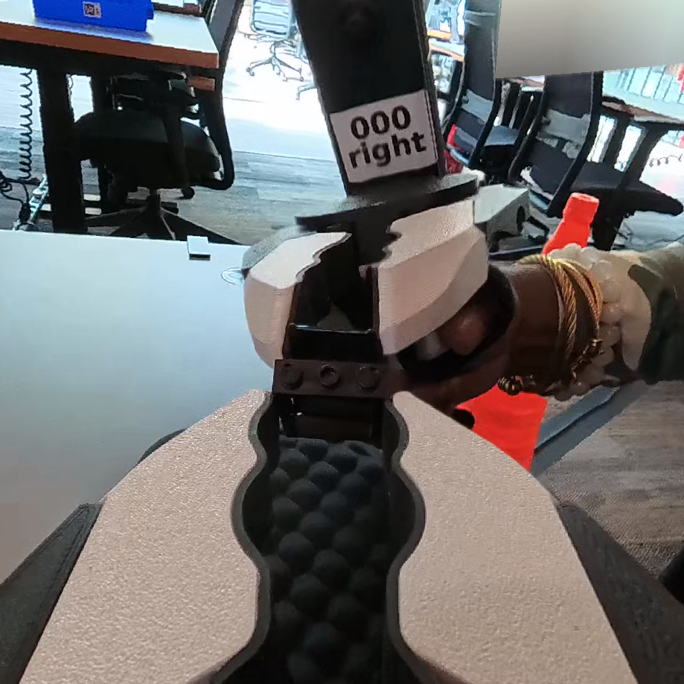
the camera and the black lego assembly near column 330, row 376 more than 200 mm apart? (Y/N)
N
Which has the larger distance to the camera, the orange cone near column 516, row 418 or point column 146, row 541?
The orange cone near column 516, row 418
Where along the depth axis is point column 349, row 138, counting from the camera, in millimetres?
264 mm
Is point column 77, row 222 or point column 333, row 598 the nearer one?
Point column 333, row 598
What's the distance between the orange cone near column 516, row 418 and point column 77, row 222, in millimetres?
1262 mm
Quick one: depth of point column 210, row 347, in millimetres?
402 mm
